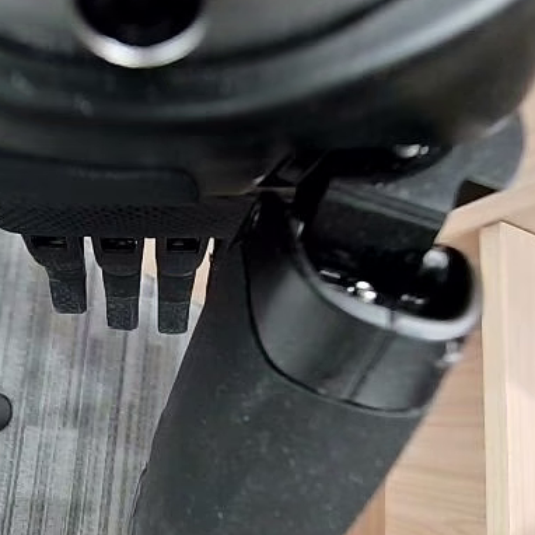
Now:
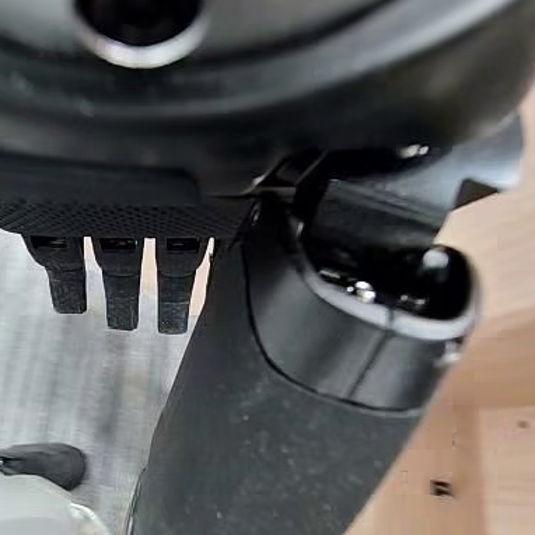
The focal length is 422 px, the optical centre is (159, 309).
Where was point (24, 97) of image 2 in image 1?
on the gripper
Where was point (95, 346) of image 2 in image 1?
[17, 296]
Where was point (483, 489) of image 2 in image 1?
hidden
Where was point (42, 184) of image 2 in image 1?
on the gripper
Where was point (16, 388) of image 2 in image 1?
out of view
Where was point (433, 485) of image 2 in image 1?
hidden
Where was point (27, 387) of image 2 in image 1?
out of view
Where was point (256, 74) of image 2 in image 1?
on the gripper
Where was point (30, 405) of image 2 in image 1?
out of view
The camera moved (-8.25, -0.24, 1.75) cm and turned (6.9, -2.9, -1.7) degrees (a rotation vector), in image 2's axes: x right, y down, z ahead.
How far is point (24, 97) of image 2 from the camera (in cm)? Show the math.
In image 1: it moves with the camera, so can't triangulate
Estimated depth ~ 4.8 cm
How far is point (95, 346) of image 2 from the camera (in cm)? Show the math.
In image 1: (17, 296)
Lens distortion: small
Without the rotation = (17, 296) rotated by (-6.9, 2.9, 1.7) degrees = (40, 343)
Shift in x = 40 - 95 = -55 px
Pixels from centre = 40 - 159 = -119 px
Depth = (focal length * move right - pixels from centre * move ahead) / shift = (422 * (-8.25) - (-119) * 1.75) / (-55) = (-3481.5 - (-208.25)) / (-55) = -3273.25 / (-55) = 59.5 cm
